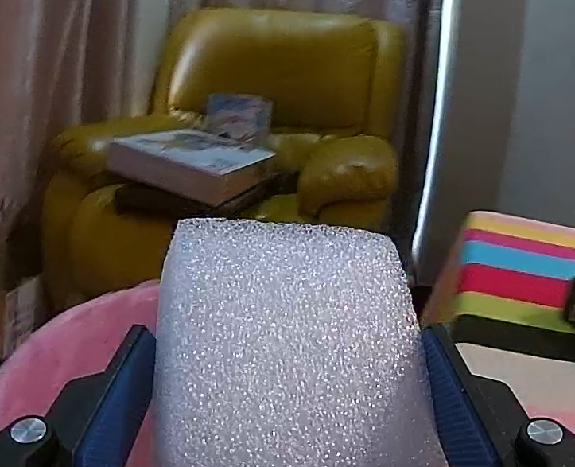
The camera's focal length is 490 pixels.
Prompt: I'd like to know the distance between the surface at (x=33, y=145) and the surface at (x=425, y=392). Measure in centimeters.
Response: 137.9 cm.

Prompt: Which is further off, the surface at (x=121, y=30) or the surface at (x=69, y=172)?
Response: The surface at (x=121, y=30).

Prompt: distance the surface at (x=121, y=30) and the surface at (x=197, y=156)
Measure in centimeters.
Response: 62.8 cm.

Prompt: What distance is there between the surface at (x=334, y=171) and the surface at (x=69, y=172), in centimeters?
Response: 67.6 cm.

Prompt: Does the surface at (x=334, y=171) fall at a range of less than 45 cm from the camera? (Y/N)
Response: N.

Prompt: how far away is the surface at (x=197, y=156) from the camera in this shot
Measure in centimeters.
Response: 110.7 cm.

